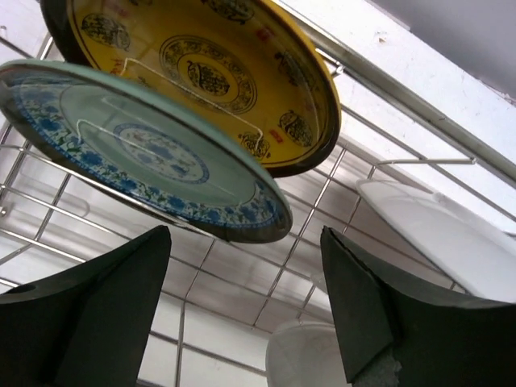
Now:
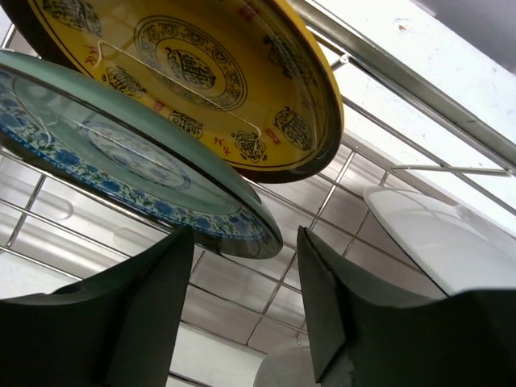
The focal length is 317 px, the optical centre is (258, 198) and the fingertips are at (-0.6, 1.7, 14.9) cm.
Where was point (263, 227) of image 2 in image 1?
[273, 212]
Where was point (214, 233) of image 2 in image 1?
[224, 224]
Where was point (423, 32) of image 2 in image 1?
[400, 44]
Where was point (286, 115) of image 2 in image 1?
[290, 117]
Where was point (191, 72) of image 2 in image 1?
[208, 81]
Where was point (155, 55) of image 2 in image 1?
[176, 67]
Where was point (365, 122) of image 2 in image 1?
[353, 124]
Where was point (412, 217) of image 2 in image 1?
[398, 202]
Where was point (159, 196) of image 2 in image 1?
[173, 192]
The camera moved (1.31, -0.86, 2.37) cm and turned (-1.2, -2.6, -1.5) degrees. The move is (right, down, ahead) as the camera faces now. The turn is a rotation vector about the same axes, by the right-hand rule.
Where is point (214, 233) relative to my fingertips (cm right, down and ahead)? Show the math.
Match in image 1: (224, 224)
Lens distortion: small
Corrected for the turn = (224, 224) rotated by (1.2, 2.6, 1.5) degrees = (238, 217)
Shift in x = 238 - 214 = 24 px
Pixels from centre = 238 - 258 = -20 px
Depth = (focal length * move right - pixels from centre * move ahead) / shift = (317 * 1.31 - (-20) * 2.37) / 24 = (415.27 - (-47.4)) / 24 = 462.67 / 24 = 19.3 cm
Right of the camera = (x - centre x) * depth / focal length = (214 - 258) * 19.3 / 317 = -2.7 cm
Down from the camera = (y - centre y) * depth / focal length = (233 - 198) * 19.3 / 317 = 2.1 cm
From the fingertips = (right, down, depth) - fingertips = (-2.7, 2.1, 19.3) - (-0.6, 1.7, 14.9) = (-2.1, 0.4, 4.4) cm
Between the fingers? no
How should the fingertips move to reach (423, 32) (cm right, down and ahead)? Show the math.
Match in image 1: (400, 44)
Lens distortion: small
Corrected for the turn = (400, 44) rotated by (1.2, 2.6, 1.5) degrees = (424, 36)
Shift in y = 36 - 32 = 4 px, too small to triangulate
Estimated depth: about 25.8 cm
Right of the camera: about 13.7 cm
Down from the camera: about -13.7 cm
From the fingertips = (right, down, depth) - fingertips = (13.7, -13.7, 25.8) - (-0.6, 1.7, 14.9) = (14.3, -15.4, 10.9) cm
Between the fingers? no
